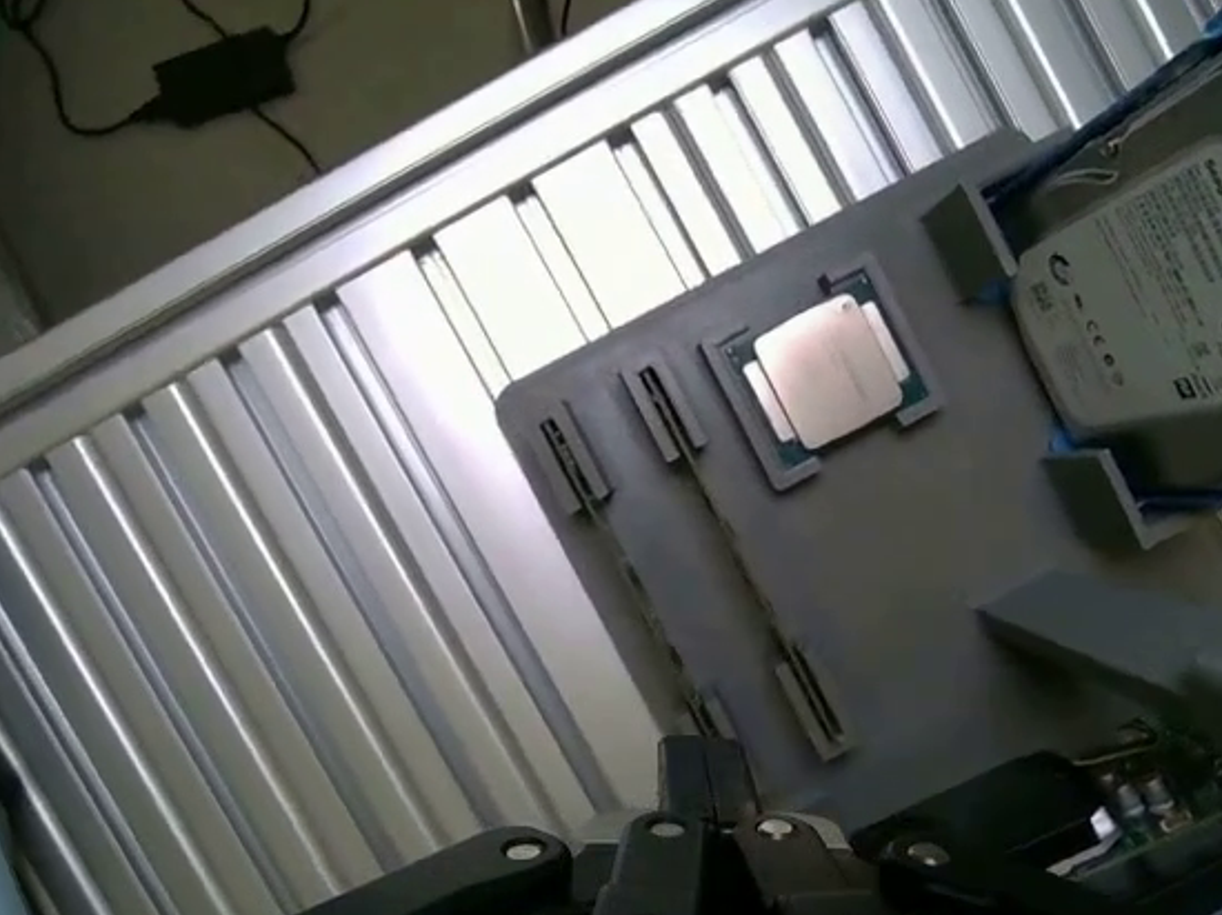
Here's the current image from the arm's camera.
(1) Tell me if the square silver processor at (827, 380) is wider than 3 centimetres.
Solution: yes
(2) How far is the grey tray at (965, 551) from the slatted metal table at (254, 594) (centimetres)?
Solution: about 25.4 centimetres
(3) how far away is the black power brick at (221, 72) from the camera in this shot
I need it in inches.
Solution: about 44.9 inches
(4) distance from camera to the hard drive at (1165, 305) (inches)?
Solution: about 8.7 inches
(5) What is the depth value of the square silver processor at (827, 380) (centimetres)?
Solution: about 28.8 centimetres
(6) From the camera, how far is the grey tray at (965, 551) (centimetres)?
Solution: about 30.3 centimetres
